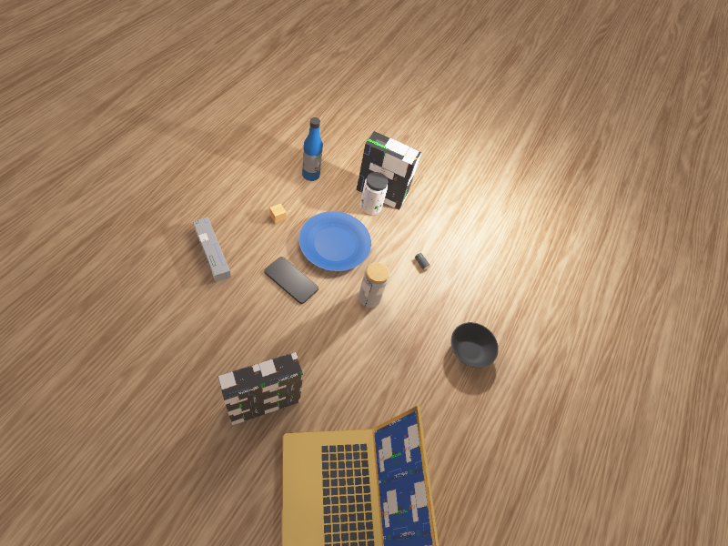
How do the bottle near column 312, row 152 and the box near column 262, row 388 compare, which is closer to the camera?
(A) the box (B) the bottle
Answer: A
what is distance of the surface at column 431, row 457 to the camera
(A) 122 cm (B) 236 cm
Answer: A
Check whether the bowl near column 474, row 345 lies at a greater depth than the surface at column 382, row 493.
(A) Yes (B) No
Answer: A
